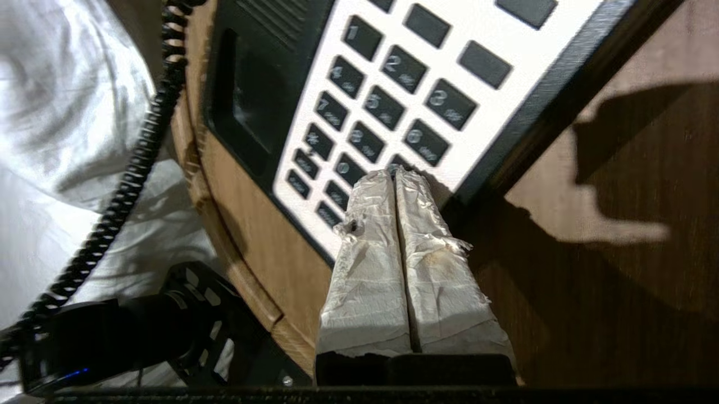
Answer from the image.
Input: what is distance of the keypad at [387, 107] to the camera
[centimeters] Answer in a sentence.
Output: Relative to the camera, the keypad at [387, 107] sits at a depth of 12.6 cm.
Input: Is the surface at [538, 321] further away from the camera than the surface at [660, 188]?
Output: Yep
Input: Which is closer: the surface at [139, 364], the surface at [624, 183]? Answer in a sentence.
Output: Between the surface at [624, 183] and the surface at [139, 364], the nearer to the camera turns out to be the surface at [624, 183].
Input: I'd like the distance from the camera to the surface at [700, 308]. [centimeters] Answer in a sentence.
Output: The camera is separated from the surface at [700, 308] by 12.0 cm.
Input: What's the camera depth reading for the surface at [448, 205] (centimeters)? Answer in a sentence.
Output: From where the picture was taken, the surface at [448, 205] is about 12.2 cm away.
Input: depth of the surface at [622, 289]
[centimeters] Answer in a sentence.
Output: As far as I can tell, the surface at [622, 289] is 13.2 cm from the camera.
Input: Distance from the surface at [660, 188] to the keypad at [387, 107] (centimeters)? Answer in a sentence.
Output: The 3D distance between the keypad at [387, 107] and the surface at [660, 188] comes to 9.7 cm.
